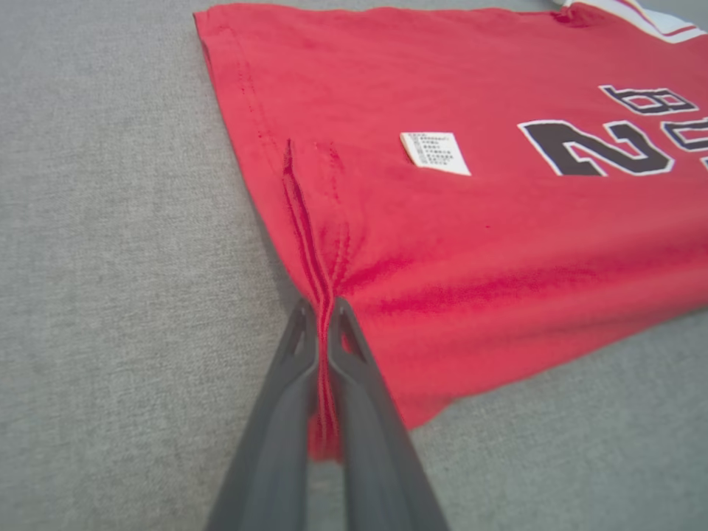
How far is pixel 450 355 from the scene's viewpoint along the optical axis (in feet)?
0.396

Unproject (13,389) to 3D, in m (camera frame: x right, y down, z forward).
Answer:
(-0.098, 0.036, 0.096)

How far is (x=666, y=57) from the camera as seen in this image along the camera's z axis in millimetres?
254

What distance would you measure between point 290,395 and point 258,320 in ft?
0.175

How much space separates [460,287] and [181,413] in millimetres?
95

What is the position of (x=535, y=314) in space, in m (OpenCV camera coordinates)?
(0.062, 0.017, 0.131)

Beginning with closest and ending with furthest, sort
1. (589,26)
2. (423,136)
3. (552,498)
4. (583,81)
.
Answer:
(552,498) → (423,136) → (583,81) → (589,26)

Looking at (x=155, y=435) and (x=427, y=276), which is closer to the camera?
(x=155, y=435)

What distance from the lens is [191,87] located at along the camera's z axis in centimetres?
16.6

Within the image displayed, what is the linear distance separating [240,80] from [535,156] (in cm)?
14.1

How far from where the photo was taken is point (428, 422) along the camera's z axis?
11.8 cm

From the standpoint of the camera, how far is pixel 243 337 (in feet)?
0.380

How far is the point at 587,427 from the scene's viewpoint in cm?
12.8

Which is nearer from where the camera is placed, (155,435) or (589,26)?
(155,435)

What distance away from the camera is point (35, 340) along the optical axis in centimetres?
10.2

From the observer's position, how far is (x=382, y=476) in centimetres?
5.8

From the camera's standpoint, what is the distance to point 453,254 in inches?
5.16

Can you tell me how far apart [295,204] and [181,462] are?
0.083m

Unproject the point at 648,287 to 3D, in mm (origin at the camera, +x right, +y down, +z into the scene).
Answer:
(114, 9, 146)

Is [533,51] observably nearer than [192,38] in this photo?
No

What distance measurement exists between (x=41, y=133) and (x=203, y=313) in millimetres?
111

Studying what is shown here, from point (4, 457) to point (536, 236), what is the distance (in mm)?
182

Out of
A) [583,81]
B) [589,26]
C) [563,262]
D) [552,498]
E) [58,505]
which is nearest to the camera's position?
[58,505]
